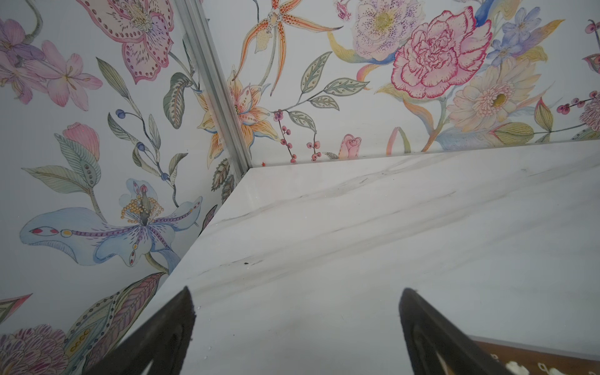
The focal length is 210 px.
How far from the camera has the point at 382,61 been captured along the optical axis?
1.338ft

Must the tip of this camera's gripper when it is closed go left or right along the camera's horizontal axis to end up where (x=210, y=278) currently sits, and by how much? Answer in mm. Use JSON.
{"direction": "left", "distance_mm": 112}

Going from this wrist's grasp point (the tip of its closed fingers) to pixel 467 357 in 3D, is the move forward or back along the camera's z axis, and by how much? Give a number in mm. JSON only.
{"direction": "back", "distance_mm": 34}

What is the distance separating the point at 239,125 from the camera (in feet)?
1.724

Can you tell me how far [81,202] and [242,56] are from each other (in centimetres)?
36.5

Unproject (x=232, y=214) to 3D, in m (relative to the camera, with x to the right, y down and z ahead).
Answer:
(-0.118, 0.054, 0.381)

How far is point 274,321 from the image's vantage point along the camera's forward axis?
0.213 meters

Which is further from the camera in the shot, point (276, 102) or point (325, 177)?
point (276, 102)

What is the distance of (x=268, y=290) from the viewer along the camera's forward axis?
243 mm

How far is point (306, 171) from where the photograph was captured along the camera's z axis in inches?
18.09

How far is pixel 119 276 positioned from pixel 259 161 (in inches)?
14.19

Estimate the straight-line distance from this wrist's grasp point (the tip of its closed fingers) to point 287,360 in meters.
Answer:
0.131

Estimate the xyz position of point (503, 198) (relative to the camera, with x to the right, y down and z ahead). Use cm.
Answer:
(28.0, 2.1, 28.6)

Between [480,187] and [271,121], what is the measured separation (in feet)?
1.358

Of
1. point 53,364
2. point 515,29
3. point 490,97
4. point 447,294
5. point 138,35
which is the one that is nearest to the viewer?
point 447,294

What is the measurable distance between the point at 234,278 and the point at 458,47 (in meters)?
0.512

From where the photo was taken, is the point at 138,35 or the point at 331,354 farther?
the point at 138,35

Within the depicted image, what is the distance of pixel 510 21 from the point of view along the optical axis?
34.7 centimetres

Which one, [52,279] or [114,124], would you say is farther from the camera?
[114,124]

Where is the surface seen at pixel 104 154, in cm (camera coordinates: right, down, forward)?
(-25.3, -3.4, 27.6)

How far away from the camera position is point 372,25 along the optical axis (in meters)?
0.385

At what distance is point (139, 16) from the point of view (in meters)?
0.326

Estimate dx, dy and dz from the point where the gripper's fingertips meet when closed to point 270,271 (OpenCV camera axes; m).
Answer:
(-0.032, 0.054, 0.169)

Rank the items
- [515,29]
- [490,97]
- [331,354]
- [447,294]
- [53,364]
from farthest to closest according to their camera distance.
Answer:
[490,97]
[515,29]
[53,364]
[447,294]
[331,354]

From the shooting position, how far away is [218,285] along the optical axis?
262 mm

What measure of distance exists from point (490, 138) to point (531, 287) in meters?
0.341

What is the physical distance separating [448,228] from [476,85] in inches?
11.76
